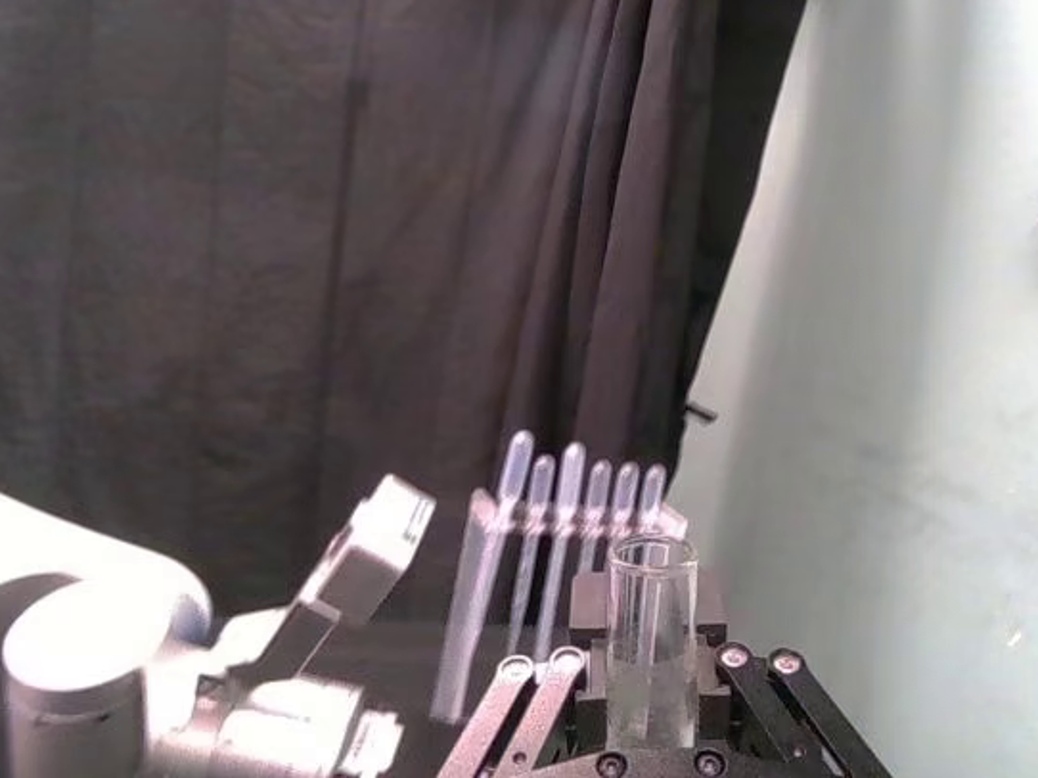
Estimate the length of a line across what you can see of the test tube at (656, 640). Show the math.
Physical size ≈ 1.7 cm
Edges: (609, 640), (696, 640)
Size in pixels = 696 - 609 = 87 px
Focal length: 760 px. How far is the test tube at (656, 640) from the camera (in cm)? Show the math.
Distance from the camera = focal length * physical size / size in pixels = 760 * 1.7 / 87 = 14.9 cm
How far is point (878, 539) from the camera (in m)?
1.048
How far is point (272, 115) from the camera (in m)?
1.156
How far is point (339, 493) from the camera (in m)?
1.217
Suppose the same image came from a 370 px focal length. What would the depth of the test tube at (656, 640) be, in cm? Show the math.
Distance from the camera = focal length * physical size / size in pixels = 370 * 1.7 / 87 = 7.2 cm
